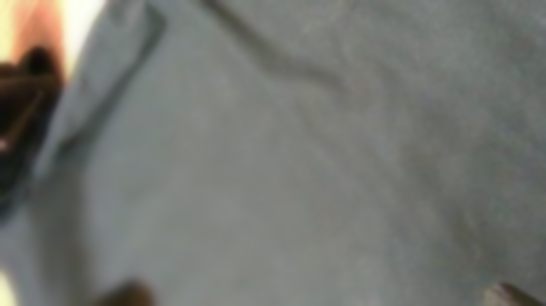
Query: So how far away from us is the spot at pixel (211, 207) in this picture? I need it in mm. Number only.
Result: 280
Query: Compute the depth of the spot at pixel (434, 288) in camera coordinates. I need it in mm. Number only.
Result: 194
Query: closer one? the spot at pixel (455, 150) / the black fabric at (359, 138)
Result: spot at pixel (455, 150)
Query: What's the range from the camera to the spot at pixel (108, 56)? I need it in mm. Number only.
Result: 305
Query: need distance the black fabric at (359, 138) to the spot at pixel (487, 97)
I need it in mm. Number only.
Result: 61
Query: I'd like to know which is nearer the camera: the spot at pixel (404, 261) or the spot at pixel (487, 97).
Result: spot at pixel (487, 97)
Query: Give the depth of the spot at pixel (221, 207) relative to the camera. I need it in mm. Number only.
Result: 274
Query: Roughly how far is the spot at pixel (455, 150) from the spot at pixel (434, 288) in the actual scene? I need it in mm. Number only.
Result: 67
